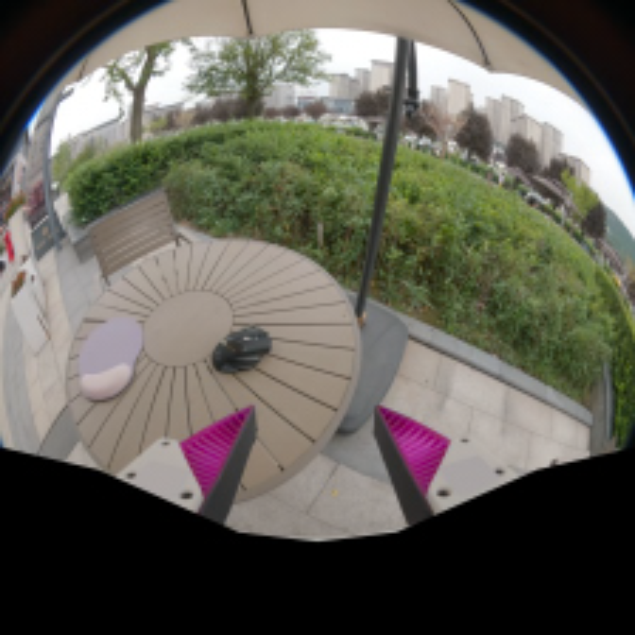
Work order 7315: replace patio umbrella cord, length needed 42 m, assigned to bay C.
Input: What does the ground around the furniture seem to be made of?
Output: It seems to be made of stone paving slabs.
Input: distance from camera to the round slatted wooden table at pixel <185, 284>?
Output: 631 millimeters
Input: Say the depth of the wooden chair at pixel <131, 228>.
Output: 946 millimeters
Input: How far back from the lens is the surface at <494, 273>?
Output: 1262 millimeters
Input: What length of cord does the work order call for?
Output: 42 m
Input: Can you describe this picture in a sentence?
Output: A gripper with pink-lined fingers reaches toward an outdoor table holding a black computer mouse and a mouse pad with a wrist rest, with a green hedge and tall buildings beyond.
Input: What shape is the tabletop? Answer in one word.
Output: Round
